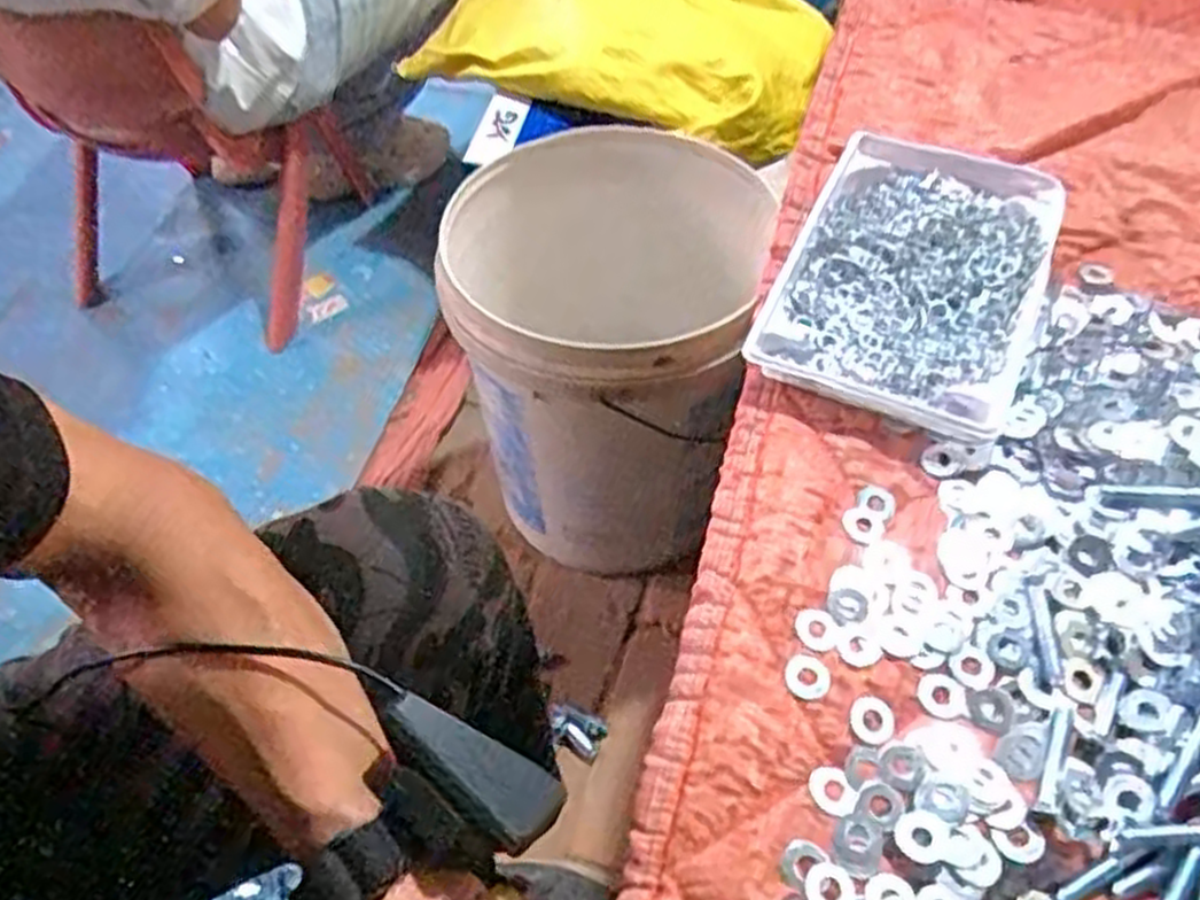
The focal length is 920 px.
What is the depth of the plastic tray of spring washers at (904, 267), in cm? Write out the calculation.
Opposite edges: (950, 149), (863, 409)
True size ≈ 17.7 cm
Size in the image = √((950 − 863)² + (409 − 149)²) = 274 px
Distance from the camera = focal length × true size / size in the image = 920 × 17.7 / 274 = 59.4 cm
